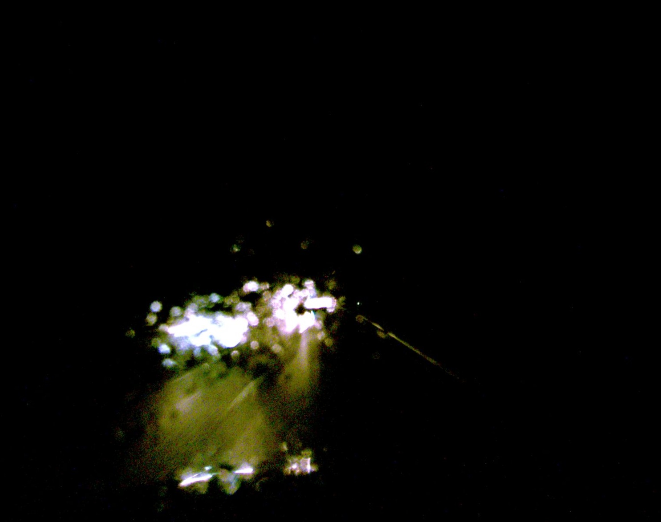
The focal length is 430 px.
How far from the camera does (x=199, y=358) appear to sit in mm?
11541

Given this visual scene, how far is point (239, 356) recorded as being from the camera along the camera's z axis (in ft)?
38.0

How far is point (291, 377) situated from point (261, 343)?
4123 mm

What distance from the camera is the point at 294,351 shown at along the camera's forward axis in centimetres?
1179

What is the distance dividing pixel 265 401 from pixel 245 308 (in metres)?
5.77

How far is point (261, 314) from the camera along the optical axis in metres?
12.0

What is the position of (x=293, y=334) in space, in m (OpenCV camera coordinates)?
(-1.52, 3.00, 17.63)

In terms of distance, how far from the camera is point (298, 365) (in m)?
9.49

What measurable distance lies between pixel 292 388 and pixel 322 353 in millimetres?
4678

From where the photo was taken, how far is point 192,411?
19.2 feet

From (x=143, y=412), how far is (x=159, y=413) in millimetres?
215

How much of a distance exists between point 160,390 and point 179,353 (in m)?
4.85

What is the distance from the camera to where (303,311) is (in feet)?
131

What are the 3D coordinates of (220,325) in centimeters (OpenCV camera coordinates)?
(-304, 174, 1184)

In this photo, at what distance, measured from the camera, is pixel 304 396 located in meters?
6.69

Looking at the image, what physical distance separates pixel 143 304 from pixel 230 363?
34.1 meters

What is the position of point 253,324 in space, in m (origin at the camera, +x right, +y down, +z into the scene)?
(-2.19, 1.77, 12.17)

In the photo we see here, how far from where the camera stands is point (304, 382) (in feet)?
24.6
